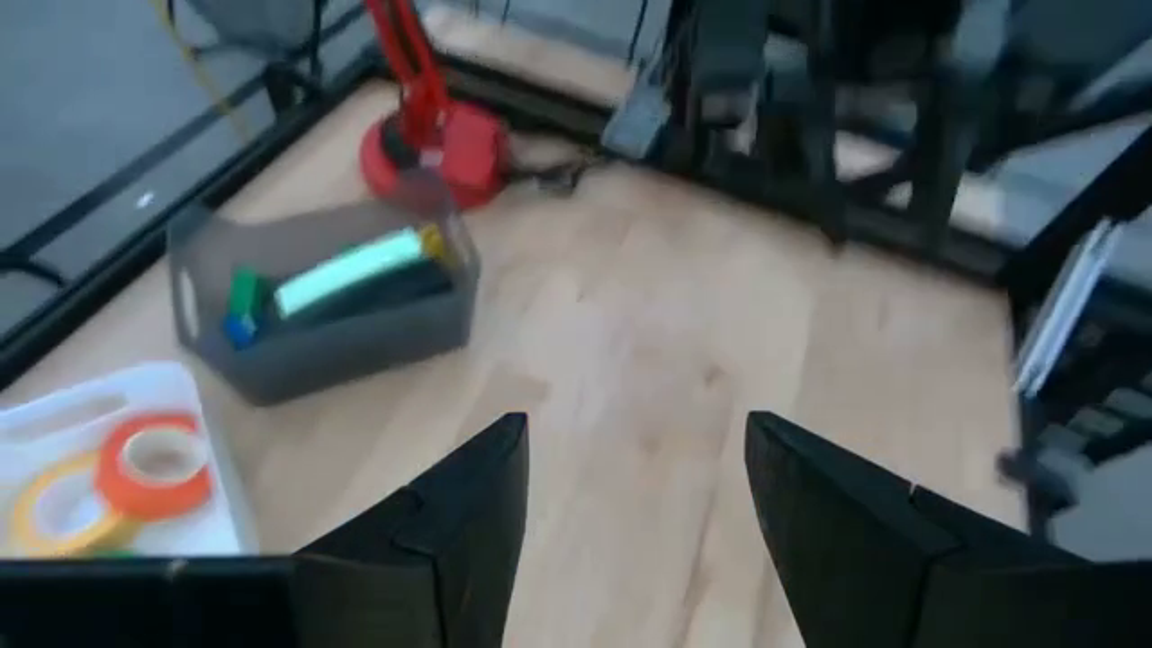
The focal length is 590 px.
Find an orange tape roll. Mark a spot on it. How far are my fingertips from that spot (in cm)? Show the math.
Where the fingertips would meet: pixel (634, 432), depth: about 11.0 cm
Orange tape roll: pixel (153, 483), depth: about 33.3 cm
Forward = object depth - fingertip depth = 33.3 - 11.0 = 22.3 cm
Right of the fingertips: about -25.7 cm
Down from the fingertips: about 6.9 cm
Straight-line distance = sqrt(forward^2 + right^2 + down^2) = sqrt(22.3^2 + (-25.7)^2 + 6.9^2) = 34.7 cm
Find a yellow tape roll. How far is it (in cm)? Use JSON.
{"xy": [65, 524], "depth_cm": 33.8}
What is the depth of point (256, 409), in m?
0.418
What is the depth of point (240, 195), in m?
0.536
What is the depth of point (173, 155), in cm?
171.7
